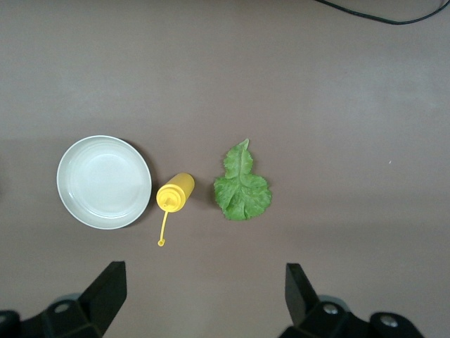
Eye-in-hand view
Suppose the fingertips of the gripper sit at the origin. Along the camera axes, x forward, y left, z up, where is the yellow squeeze bottle, in mm? Answer: (267, 75, 20)
Taking the point where the gripper's fingers meet when closed as the origin, give the x, y, z location of the leaf in mm along the camera axes, x forward, y left, z up. Answer: (404, -44, 12)
